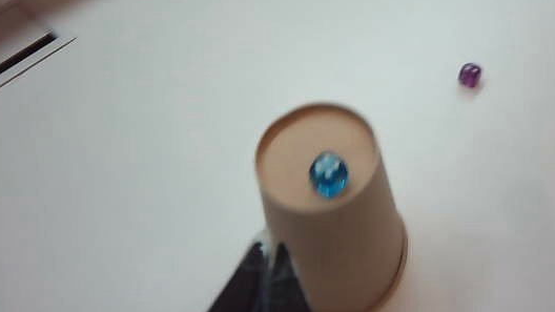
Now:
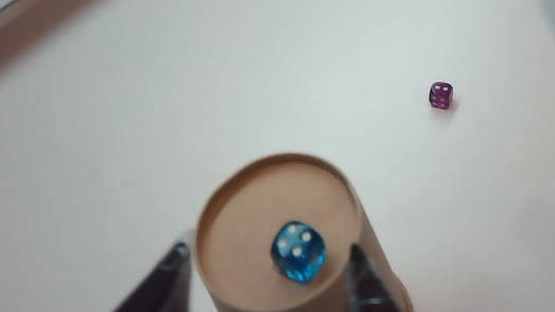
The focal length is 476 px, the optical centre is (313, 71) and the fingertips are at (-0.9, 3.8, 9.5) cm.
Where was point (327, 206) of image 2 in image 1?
[354, 146]
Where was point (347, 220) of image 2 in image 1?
[367, 159]
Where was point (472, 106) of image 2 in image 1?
[496, 90]
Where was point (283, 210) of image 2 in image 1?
[322, 143]
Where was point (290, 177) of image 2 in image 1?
[331, 120]
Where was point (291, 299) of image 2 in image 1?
[318, 205]
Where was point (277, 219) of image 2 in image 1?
[317, 149]
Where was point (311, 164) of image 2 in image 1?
[347, 113]
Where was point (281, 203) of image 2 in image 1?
[321, 138]
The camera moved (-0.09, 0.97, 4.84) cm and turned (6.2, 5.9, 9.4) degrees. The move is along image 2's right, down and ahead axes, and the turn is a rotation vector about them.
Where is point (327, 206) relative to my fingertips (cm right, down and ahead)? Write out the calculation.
In image 1: (354, 146)
Lens distortion: small, but there's too little parallax to triangulate reliably
Depth by eye ≈ 15.0 cm
Right of the camera = (x − centre x) × depth ÷ focal length = (327 − 313) × 15.0 ÷ 476 = 0.4 cm
Down from the camera = (y − centre y) × depth ÷ focal length = (206 − 71) × 15.0 ÷ 476 = 4.3 cm
Offset = (right, down, depth) − fingertips = (0.4, 4.3, 15.0) − (-0.9, 3.8, 9.5) = (1.3, 0.5, 5.5) cm
Between the fingers? no
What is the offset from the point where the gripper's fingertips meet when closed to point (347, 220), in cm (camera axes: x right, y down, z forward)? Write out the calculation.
In image 1: (367, 159)
Lens distortion: small, but there's too little parallax to triangulate reliably
Depth by eye ≈ 14.5 cm
Right of the camera = (x − centre x) × depth ÷ focal length = (347 − 313) × 14.5 ÷ 476 = 1.0 cm
Down from the camera = (y − centre y) × depth ÷ focal length = (220 − 71) × 14.5 ÷ 476 = 4.5 cm
Offset = (right, down, depth) − fingertips = (1.0, 4.5, 14.5) − (-0.9, 3.8, 9.5) = (1.9, 0.7, 5.0) cm
Between the fingers? no
